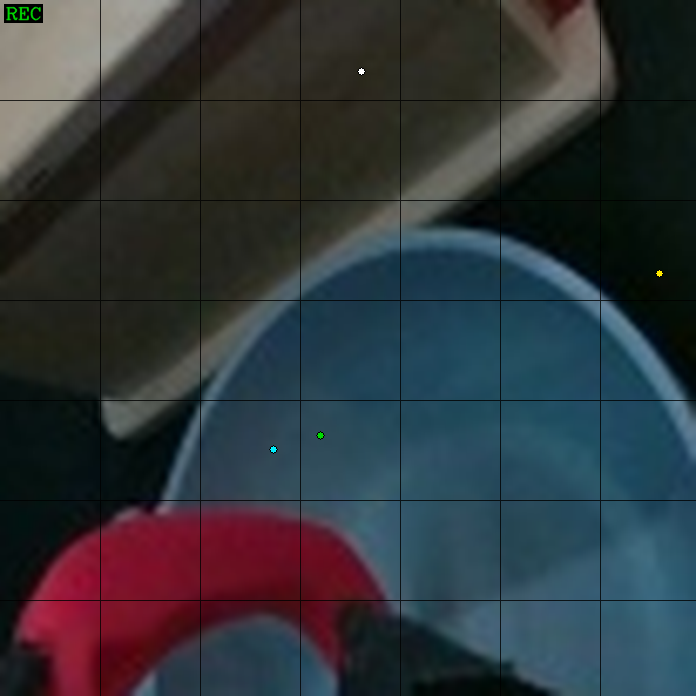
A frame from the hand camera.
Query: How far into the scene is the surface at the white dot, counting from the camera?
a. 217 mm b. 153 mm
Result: a
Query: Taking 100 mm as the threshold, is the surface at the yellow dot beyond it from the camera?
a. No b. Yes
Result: b
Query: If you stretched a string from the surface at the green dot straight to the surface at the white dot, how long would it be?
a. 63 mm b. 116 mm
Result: a
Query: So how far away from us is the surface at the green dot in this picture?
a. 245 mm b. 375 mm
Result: a
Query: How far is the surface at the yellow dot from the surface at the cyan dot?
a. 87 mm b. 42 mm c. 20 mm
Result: a
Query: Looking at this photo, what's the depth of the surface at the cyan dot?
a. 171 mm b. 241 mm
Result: b
